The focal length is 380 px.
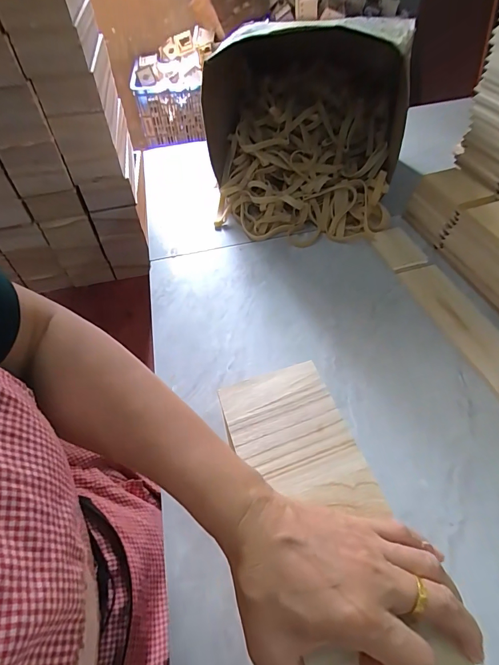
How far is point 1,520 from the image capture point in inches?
6.52

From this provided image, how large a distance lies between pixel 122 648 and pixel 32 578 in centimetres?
19.1

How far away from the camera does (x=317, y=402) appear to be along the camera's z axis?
35.5 centimetres

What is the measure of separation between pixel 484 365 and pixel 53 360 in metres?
0.44

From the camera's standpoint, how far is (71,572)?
188mm

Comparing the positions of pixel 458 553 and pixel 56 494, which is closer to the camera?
pixel 56 494

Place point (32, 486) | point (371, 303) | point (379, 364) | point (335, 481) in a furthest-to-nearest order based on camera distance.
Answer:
point (371, 303), point (379, 364), point (335, 481), point (32, 486)

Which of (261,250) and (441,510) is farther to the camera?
(261,250)

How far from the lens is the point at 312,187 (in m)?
0.63

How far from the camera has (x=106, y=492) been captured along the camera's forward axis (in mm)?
390

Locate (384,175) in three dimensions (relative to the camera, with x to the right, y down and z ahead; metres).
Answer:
(0.211, -0.245, 0.596)

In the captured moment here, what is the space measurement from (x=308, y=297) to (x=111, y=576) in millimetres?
383

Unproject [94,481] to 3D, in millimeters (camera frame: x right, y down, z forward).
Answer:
(-159, 152, 390)

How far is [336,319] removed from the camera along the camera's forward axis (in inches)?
19.61

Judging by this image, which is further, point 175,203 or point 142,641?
point 175,203

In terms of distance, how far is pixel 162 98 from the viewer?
1.73 meters

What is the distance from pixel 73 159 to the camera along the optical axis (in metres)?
0.75

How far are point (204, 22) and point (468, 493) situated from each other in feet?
6.86

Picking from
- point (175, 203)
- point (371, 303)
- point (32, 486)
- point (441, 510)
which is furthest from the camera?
point (175, 203)

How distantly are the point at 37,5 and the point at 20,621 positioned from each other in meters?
0.72

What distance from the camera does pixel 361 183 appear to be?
61.9 cm

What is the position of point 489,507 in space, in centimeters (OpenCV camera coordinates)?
(21.7, 15.8, 34.4)

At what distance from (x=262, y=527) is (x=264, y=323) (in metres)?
0.30
